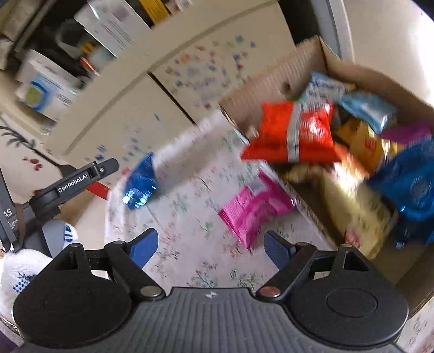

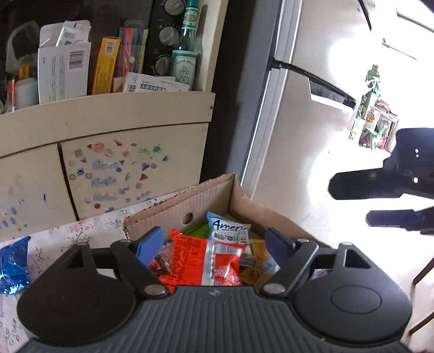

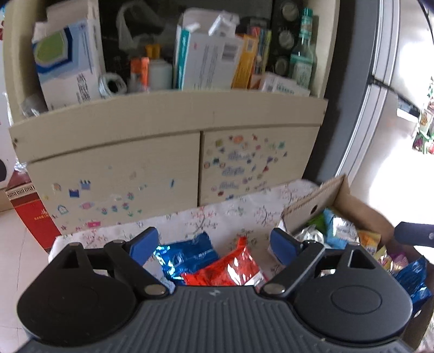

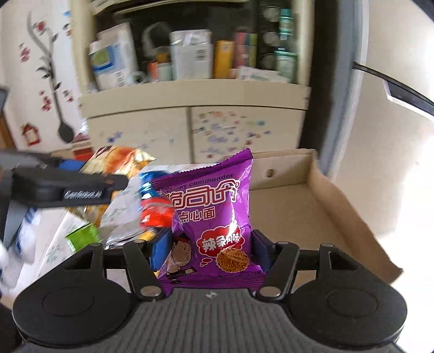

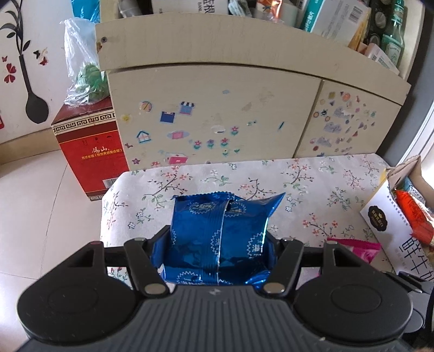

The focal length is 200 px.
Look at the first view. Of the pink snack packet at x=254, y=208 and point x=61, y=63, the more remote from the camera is point x=61, y=63.
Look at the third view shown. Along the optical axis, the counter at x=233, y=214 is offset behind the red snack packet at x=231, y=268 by 6 inches.
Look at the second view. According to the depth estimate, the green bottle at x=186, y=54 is 12 inches from the camera.
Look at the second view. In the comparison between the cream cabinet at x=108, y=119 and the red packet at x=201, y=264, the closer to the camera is the red packet.
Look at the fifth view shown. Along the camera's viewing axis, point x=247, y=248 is 5 inches out.
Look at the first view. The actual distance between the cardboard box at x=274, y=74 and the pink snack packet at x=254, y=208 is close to 7 inches.
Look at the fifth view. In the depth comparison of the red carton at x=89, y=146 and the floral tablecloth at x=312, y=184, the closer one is the floral tablecloth.
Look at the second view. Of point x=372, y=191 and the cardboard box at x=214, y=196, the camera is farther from the cardboard box at x=214, y=196.
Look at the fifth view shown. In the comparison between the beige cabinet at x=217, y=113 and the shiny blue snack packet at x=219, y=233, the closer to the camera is the shiny blue snack packet.
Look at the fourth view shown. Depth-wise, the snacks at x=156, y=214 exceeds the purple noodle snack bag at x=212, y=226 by 7 inches.
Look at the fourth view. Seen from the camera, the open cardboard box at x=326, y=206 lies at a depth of 14 inches.
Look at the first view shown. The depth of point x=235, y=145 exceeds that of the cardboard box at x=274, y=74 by 3 inches.
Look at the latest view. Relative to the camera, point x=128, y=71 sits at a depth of 7 inches.
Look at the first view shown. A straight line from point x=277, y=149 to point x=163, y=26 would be 10 inches long.
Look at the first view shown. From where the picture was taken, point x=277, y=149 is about 7 inches away.
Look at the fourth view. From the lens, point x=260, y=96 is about 16 inches away.
